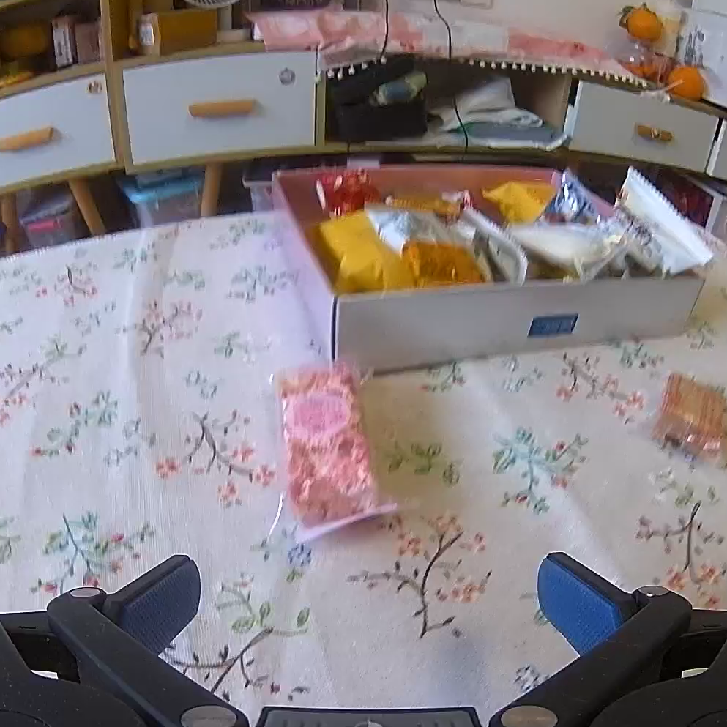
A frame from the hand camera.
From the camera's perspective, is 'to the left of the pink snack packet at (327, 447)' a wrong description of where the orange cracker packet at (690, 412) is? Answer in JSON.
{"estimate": "yes"}
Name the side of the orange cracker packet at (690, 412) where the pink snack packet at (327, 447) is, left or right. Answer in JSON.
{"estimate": "left"}
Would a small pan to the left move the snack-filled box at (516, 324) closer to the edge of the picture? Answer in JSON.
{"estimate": "yes"}
